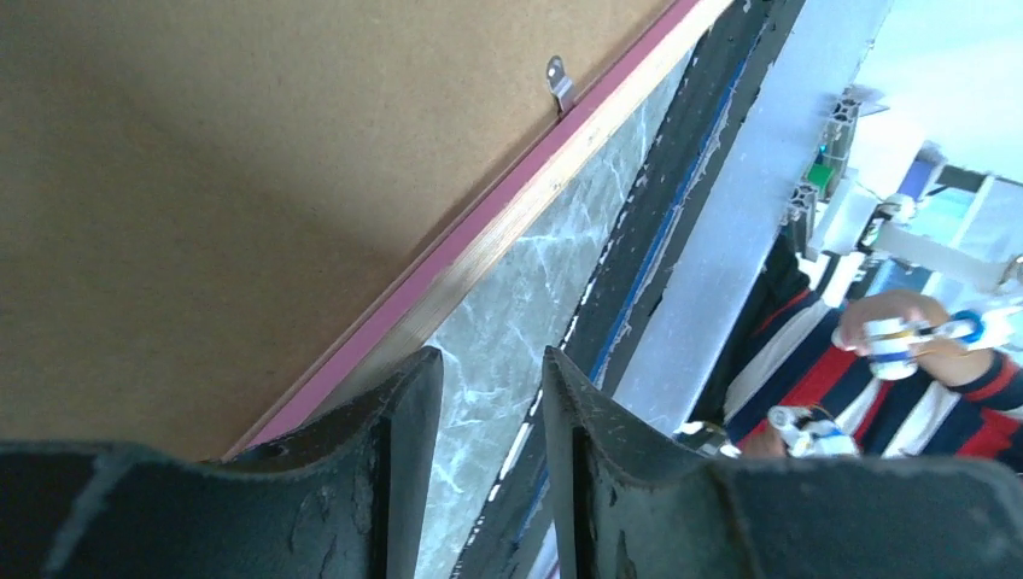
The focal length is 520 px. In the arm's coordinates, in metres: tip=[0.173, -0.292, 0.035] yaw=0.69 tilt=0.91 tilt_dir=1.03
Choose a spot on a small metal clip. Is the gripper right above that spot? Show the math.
Small metal clip: at (562, 89)
Going straight down, the gripper lands at: (437, 323)
Offset right in the image ≈ 0.057 m
Offset up in the image ≈ 0.058 m
Image right, in the arm's axes = (cos(yaw), sin(yaw)) = (cos(0.69), sin(0.69)) = (0.771, 0.637)
Image up, in the arm's axes = (-sin(yaw), cos(yaw)) = (-0.637, 0.771)
Move = offset right * image right + offset up * image up = 0.057 * (0.771, 0.637) + 0.058 * (-0.637, 0.771) = (0.007, 0.081) m
New position = tip + move = (0.173, -0.292) + (0.007, 0.081) = (0.180, -0.211) m
Length of the move = sqrt(0.007^2 + 0.081^2) = 0.081 m
Lined up (within 0.02 m)? 0.081 >= 0.02, so no
